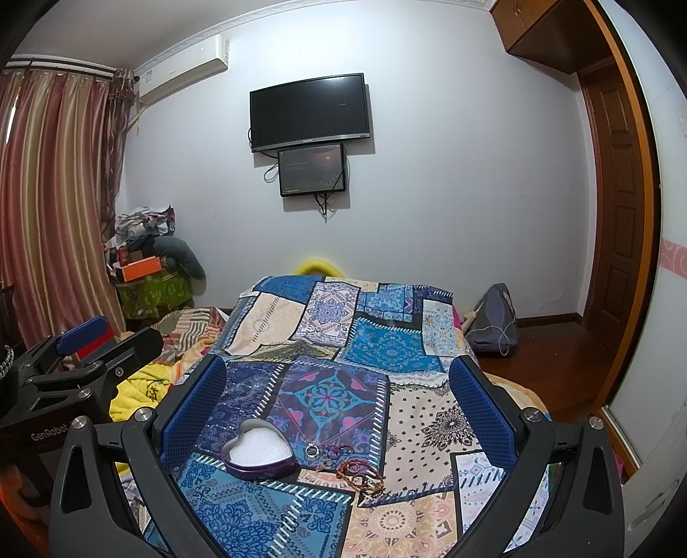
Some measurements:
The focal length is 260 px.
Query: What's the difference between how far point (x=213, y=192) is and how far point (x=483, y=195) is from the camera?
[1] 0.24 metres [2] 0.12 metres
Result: [1]
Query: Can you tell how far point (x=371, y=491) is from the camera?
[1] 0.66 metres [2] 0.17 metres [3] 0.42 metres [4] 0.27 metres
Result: [4]
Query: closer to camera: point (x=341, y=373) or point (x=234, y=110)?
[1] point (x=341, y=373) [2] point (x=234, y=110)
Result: [1]
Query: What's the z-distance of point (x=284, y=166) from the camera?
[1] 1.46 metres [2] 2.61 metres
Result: [1]
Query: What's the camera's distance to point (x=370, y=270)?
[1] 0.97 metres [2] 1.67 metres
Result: [2]
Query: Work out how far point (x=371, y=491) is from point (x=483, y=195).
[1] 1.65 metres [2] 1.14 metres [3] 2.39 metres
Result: [1]
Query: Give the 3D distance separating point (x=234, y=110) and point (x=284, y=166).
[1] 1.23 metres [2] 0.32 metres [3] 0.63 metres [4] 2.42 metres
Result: [3]
